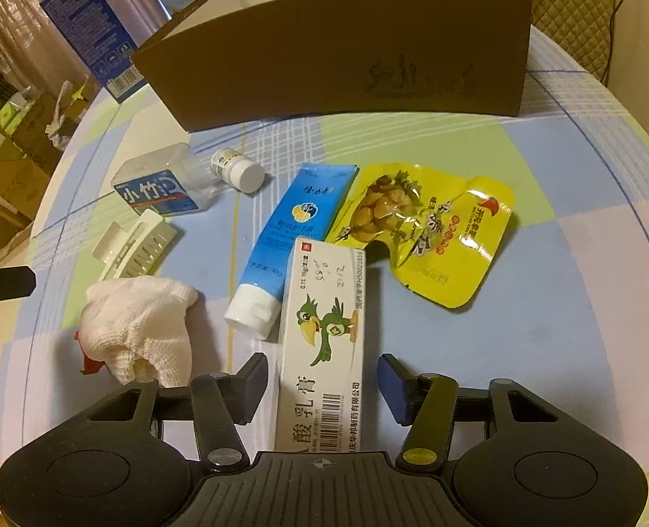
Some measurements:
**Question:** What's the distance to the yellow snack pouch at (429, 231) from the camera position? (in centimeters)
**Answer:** 18.2 cm

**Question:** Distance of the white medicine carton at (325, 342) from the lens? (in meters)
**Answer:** 0.152 m

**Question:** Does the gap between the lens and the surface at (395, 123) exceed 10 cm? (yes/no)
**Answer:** yes

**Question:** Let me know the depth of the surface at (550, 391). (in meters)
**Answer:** 0.136 m

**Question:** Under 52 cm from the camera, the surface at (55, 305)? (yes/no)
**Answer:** yes

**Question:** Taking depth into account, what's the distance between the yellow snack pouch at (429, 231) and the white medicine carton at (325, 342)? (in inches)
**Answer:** 3.4 in

